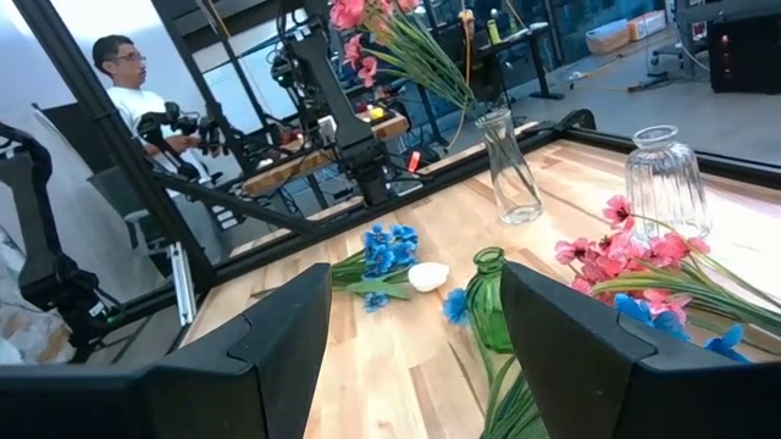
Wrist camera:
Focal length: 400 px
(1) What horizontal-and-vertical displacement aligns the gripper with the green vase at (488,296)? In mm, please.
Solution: right 70; down 118
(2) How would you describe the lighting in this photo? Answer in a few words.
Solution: Bright indoor lighting
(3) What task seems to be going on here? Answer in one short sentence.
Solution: A robot seems to be arranging artificial flowers in vases.
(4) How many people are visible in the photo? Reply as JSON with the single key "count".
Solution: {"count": 1}
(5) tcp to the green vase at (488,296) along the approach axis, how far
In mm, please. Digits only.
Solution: 181
